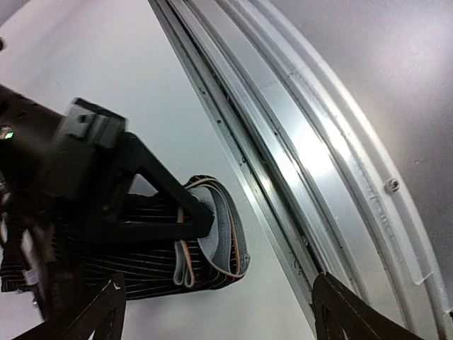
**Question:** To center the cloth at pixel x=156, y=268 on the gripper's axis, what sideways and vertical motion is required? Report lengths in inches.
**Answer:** left by 1.7; down by 1.8

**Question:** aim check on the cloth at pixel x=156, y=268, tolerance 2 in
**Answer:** No.

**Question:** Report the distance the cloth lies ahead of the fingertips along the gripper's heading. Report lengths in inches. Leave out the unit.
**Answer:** 1.9

